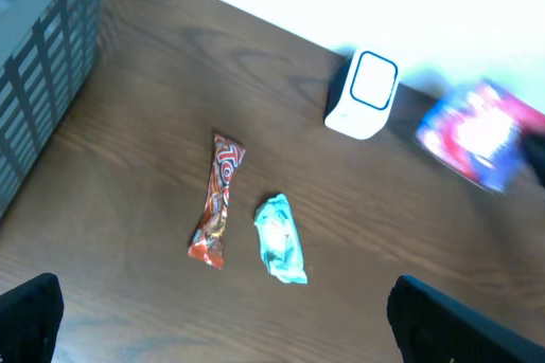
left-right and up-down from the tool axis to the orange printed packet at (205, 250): Left 0.023 m, down 0.218 m
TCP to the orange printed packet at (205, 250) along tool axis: 0.290 m
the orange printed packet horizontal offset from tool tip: Left 0.023 m
